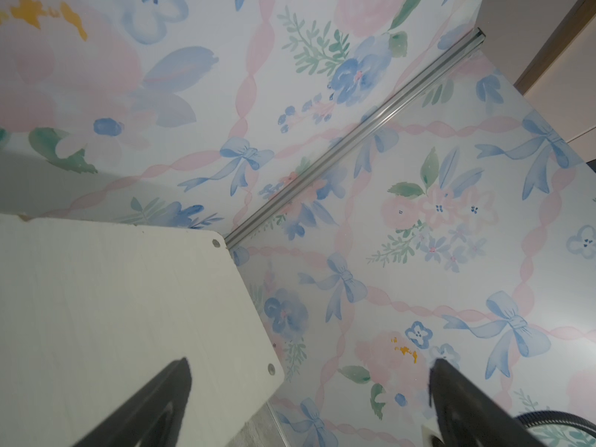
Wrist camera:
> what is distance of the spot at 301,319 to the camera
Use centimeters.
~75.0 centimeters
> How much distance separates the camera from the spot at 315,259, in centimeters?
~74.0 centimeters
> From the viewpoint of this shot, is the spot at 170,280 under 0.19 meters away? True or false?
false
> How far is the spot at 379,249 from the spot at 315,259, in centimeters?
~18.8 centimeters
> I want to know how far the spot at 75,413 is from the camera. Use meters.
~0.144 meters
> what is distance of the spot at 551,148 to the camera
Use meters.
~0.526 meters
